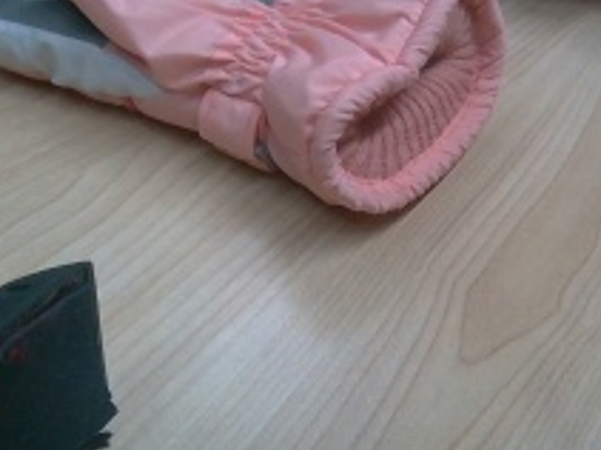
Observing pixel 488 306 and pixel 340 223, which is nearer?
pixel 488 306

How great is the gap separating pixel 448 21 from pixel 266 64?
0.058 meters

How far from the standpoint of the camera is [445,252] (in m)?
0.176

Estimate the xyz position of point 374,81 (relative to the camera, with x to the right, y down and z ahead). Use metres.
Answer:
(0.019, -0.036, 0.159)

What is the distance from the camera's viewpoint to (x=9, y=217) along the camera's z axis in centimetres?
18.5

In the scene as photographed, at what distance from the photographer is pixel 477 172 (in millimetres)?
204

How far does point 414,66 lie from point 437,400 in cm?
8.9

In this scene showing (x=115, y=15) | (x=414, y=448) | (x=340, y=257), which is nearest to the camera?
(x=414, y=448)

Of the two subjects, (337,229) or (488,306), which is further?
(337,229)

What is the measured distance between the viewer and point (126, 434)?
0.134m

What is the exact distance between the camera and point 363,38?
0.176m

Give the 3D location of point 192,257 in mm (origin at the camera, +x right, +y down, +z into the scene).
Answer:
(-30, 9, 174)

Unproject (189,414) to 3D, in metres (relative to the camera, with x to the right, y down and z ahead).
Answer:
(-0.025, 0.043, 0.138)

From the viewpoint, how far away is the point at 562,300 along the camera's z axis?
0.534 ft

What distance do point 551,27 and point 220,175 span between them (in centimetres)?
18.1

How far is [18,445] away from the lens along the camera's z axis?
71mm

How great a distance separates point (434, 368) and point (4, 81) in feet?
0.634

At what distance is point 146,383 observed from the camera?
0.144m

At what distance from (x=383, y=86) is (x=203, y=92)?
0.060 metres

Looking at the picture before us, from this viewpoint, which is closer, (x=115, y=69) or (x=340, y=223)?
(x=340, y=223)

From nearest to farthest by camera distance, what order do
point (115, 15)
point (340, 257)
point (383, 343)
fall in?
point (383, 343) → point (340, 257) → point (115, 15)

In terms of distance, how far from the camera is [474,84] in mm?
206

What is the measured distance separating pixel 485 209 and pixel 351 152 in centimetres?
4.8
